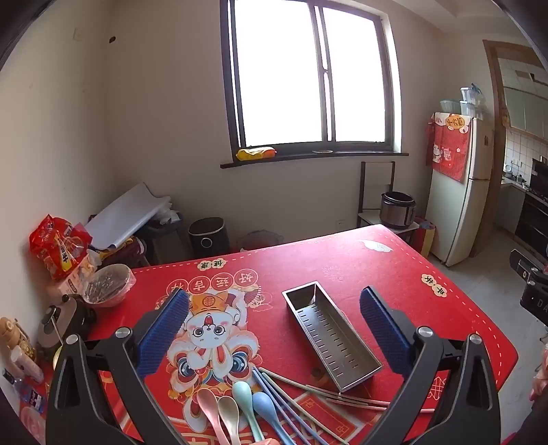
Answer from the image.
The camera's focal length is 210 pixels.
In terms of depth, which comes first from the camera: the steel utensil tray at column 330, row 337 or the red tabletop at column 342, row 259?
That's the steel utensil tray.
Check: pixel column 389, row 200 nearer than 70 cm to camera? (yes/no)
no
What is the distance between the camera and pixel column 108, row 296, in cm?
Around 44.8 cm.
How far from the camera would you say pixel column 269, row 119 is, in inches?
About 52.4 in from the camera.
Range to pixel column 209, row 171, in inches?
I'd say 49.8 in.
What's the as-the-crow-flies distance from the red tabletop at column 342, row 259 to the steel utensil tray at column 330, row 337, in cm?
Roughly 29.6 cm in a straight line.
